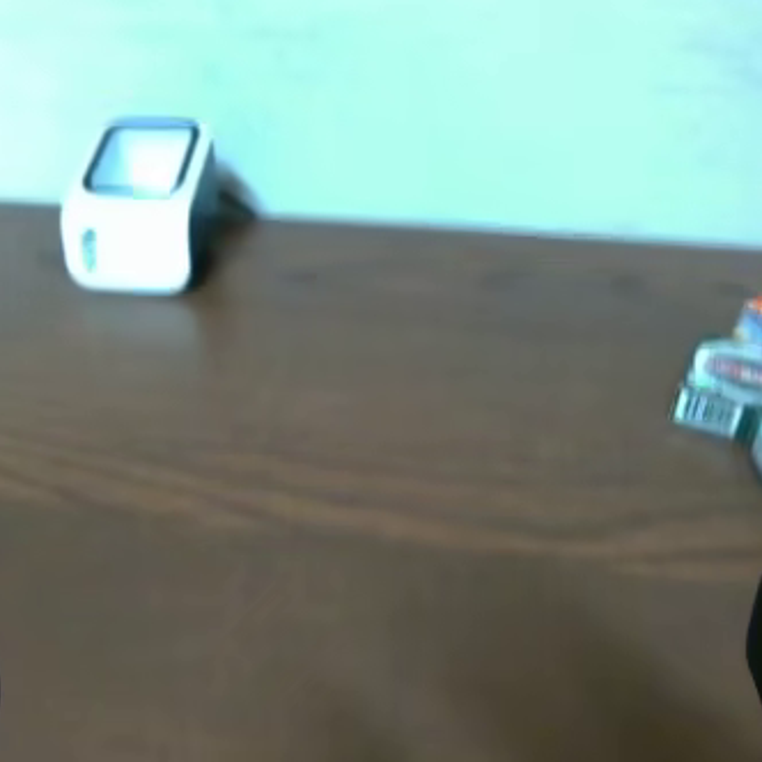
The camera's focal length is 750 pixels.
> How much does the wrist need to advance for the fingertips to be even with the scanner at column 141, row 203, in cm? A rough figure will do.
41
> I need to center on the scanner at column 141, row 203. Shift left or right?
left
